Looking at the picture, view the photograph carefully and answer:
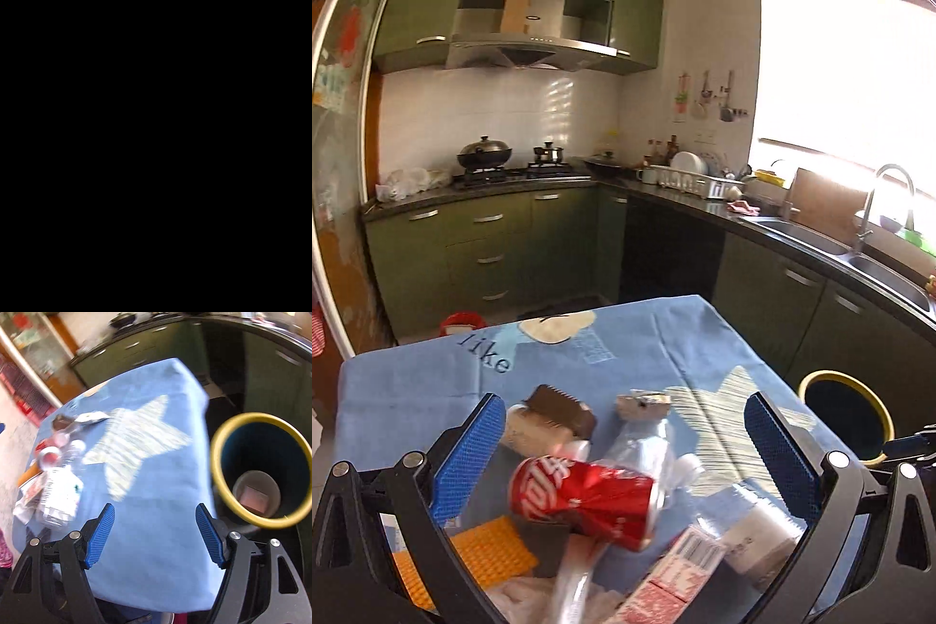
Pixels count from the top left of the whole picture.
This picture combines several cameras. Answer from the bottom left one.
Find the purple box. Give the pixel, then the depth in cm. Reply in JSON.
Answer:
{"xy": [254, 499], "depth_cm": 30.6}

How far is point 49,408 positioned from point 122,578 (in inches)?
50.91

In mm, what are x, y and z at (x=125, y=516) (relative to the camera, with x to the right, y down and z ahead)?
(-41, 66, 192)

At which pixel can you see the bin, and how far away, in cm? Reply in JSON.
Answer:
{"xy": [264, 468], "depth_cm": 31.5}

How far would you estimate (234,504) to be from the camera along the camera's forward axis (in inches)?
7.55

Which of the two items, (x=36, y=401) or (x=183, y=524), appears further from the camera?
(x=36, y=401)

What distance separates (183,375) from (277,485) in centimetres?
36.8

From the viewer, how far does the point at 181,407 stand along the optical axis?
25.9cm

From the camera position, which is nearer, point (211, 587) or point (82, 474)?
point (211, 587)

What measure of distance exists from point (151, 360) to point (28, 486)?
1541 mm

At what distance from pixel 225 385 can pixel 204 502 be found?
4.036 ft

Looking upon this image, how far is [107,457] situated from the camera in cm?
25.7

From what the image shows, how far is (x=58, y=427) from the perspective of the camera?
30.3 cm

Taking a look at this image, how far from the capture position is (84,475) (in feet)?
0.844

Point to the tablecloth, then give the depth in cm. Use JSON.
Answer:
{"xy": [156, 528], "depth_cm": 17.1}

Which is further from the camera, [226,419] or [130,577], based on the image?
[226,419]

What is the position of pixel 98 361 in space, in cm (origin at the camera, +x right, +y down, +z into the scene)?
(-58.2, -109.5, 113.9)

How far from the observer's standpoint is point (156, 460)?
0.219 metres

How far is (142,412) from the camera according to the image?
287 mm

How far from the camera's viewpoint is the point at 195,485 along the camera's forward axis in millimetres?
181
